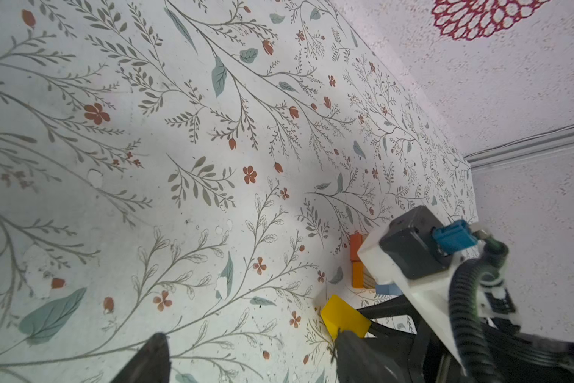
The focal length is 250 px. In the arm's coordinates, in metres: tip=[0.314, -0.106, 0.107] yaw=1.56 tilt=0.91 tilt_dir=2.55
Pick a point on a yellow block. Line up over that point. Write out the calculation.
Yellow block: pixel (342, 317)
Where the gripper would land: (166, 313)
Error right in the image ≈ 0.160 m
Error up in the image ≈ -0.015 m
Image right, in the arm's axes = (cos(yaw), sin(yaw)) = (cos(1.56), sin(1.56)) = (0.011, 1.000)
Image up, in the arm's axes = (-sin(yaw), cos(yaw)) = (-1.000, 0.011)
Move = error right * image right + error up * image up = 0.160 * (0.011, 1.000) + (-0.015) * (-1.000, 0.011) = (0.017, 0.160) m
Goal = tip + move = (0.314, -0.106) + (0.017, 0.160) = (0.331, 0.054) m
Distance to move = sqrt(0.017^2 + 0.160^2) = 0.161 m
Already lined up (within 0.02 m)? 0.161 >= 0.02, so no
